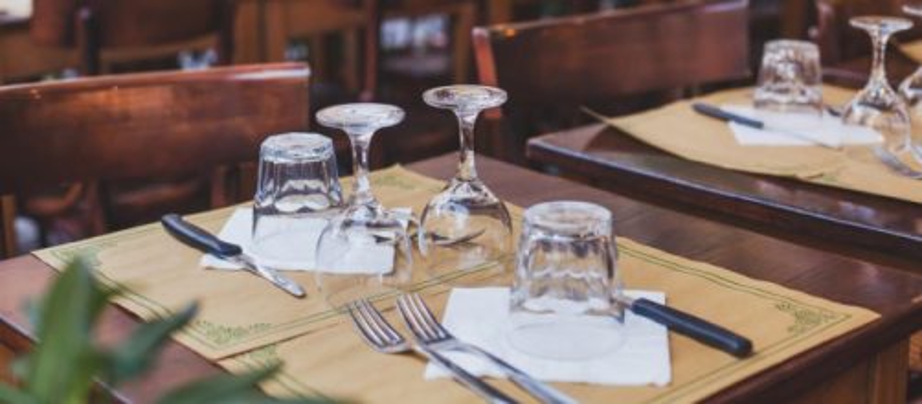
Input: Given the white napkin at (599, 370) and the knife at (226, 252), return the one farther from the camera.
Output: the knife
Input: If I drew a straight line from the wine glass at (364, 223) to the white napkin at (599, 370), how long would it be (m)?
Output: 0.3 metres
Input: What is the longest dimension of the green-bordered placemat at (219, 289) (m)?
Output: 0.4 metres
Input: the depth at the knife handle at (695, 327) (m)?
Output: 1.5 metres
